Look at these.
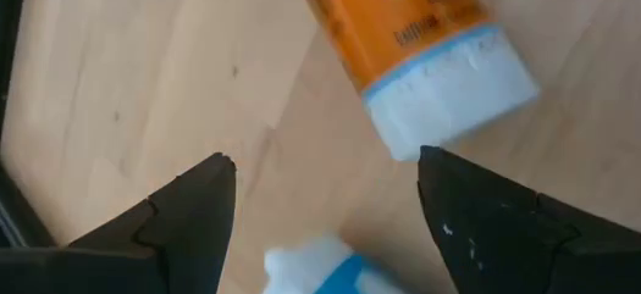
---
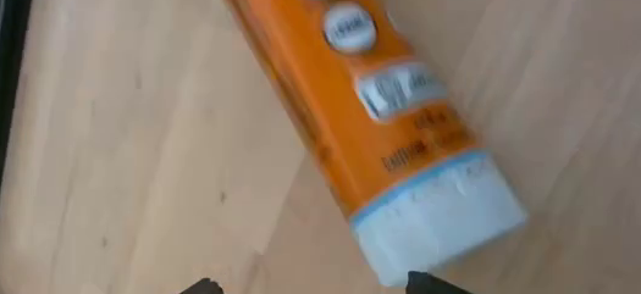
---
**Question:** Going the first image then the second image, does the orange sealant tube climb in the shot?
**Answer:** no

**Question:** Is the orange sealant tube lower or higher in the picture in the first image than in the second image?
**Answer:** higher

